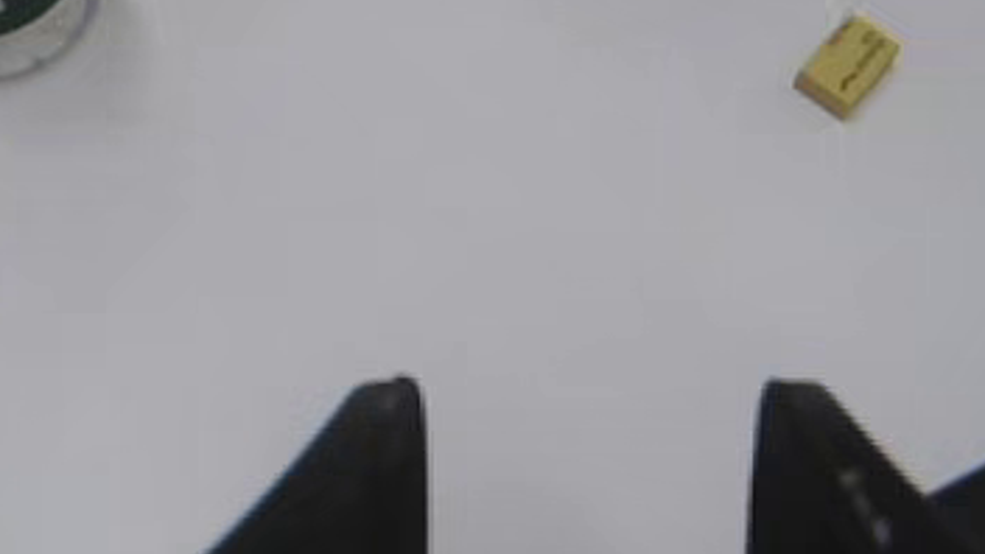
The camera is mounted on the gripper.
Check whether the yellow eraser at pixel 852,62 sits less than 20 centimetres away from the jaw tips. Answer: no
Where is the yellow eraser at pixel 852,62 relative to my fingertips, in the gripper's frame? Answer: right: 9.4 centimetres, then down: 7.7 centimetres, then forward: 33.7 centimetres
